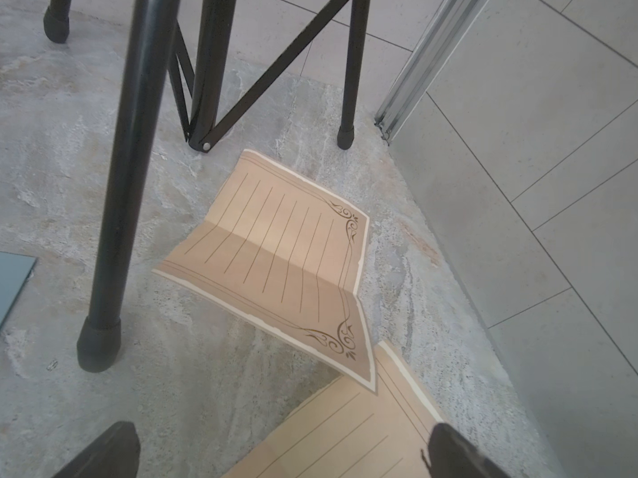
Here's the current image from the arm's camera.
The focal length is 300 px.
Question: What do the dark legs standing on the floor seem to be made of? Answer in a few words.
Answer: Metal with dark end caps

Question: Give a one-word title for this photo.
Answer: Stationery

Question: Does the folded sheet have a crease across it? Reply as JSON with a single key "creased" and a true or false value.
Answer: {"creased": true}

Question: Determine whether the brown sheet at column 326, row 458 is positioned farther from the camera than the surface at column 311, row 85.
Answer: No

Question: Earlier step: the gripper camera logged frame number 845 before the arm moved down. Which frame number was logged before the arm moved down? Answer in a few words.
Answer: Frame 845

